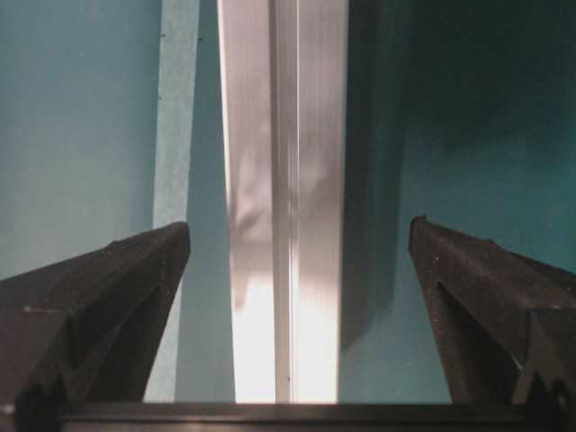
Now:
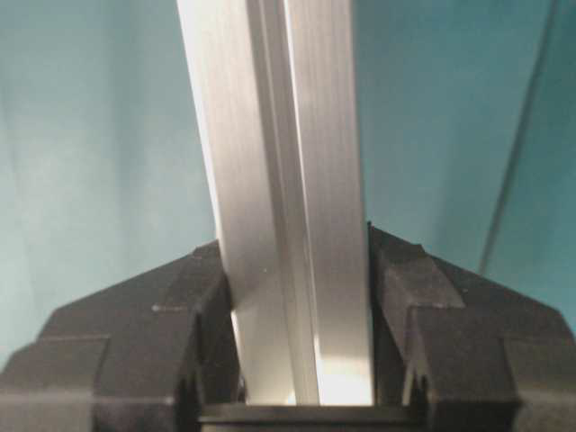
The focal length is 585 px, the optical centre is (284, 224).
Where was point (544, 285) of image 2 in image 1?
out of view
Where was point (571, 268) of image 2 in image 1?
out of view
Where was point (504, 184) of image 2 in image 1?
out of view
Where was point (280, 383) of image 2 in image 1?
out of view
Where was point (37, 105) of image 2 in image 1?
out of view
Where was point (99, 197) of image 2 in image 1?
out of view
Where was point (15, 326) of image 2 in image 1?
out of view
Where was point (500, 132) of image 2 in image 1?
out of view
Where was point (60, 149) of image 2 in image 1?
out of view
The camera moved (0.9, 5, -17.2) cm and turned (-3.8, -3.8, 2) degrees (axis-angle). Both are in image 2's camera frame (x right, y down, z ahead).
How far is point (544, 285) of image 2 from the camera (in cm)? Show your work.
In image 1: out of view, so can't triangulate
Depth by eye ≈ 41.2 cm
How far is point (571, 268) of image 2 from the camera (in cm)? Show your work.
In image 1: out of view, so can't triangulate
Depth by eye ≈ 40.4 cm
